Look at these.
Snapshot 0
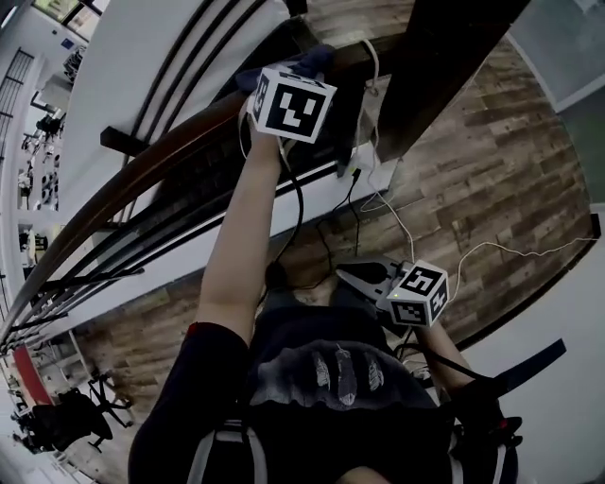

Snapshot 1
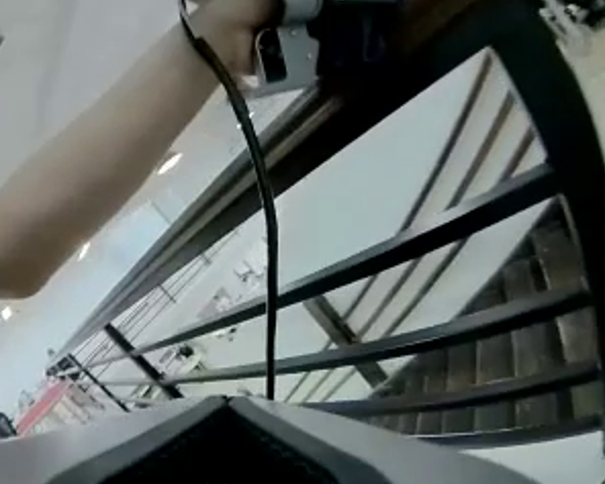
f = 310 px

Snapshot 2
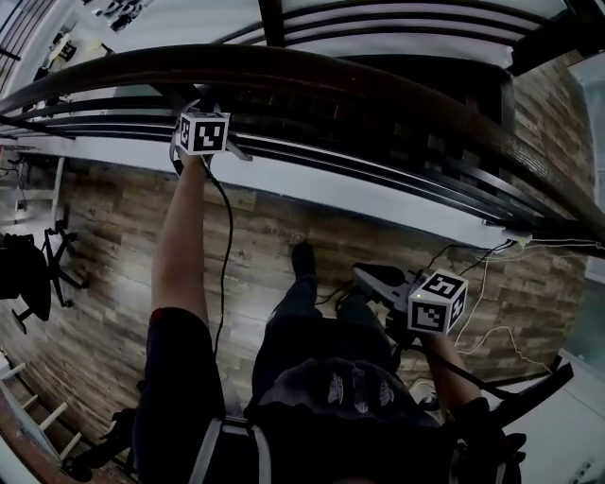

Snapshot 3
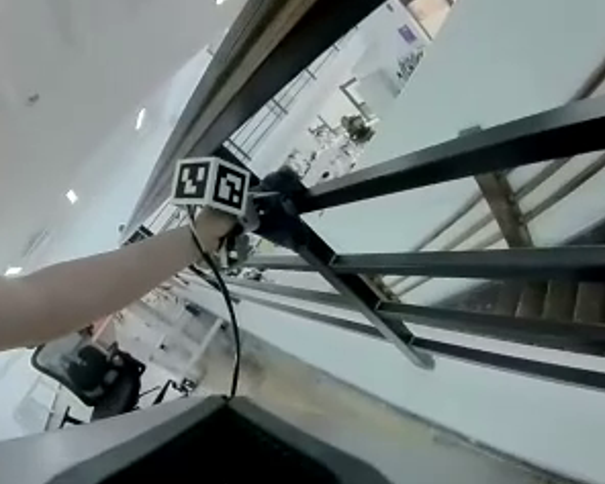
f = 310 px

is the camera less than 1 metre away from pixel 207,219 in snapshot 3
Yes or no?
Yes.
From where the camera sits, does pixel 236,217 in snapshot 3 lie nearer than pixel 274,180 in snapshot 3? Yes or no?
Yes.
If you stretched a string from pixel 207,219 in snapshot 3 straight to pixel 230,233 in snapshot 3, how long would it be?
0.04 metres.
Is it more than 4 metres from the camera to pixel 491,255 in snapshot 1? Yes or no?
No.
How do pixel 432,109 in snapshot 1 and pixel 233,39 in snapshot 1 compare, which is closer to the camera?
Pixel 233,39 in snapshot 1.
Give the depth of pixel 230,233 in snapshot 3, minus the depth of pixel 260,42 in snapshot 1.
0.23 metres.
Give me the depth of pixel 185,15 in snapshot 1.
0.20 metres.
